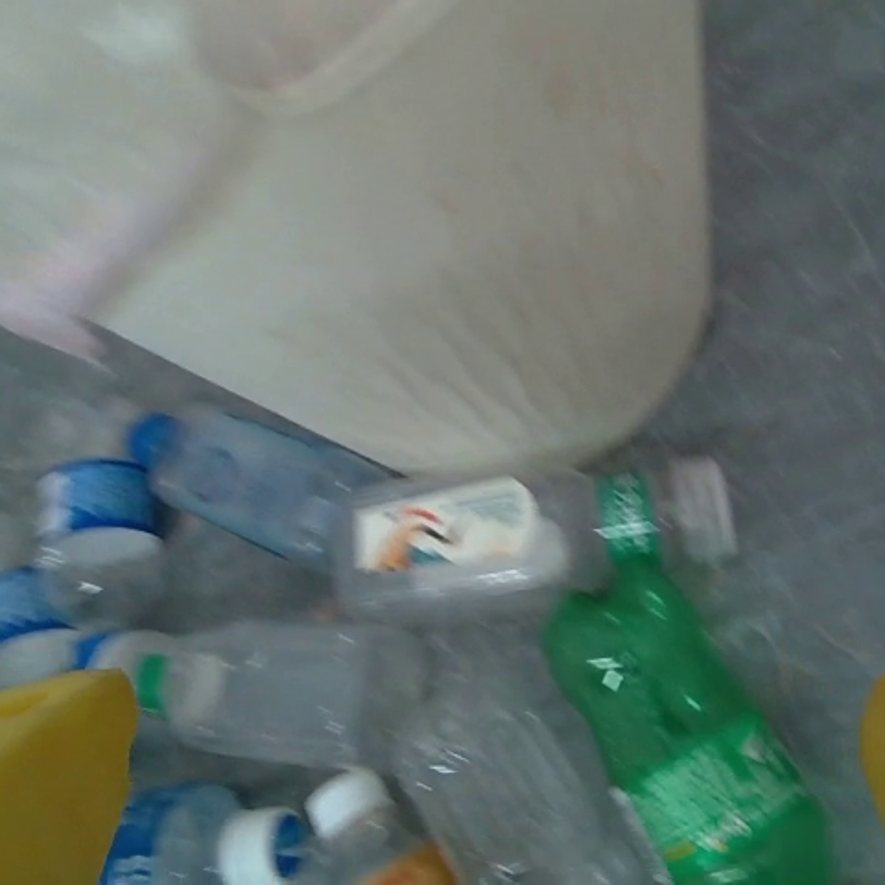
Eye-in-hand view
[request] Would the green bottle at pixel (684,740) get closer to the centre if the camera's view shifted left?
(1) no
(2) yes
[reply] 1
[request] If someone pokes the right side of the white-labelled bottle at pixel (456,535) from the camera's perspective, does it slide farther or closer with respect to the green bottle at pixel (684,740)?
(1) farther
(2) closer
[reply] 1
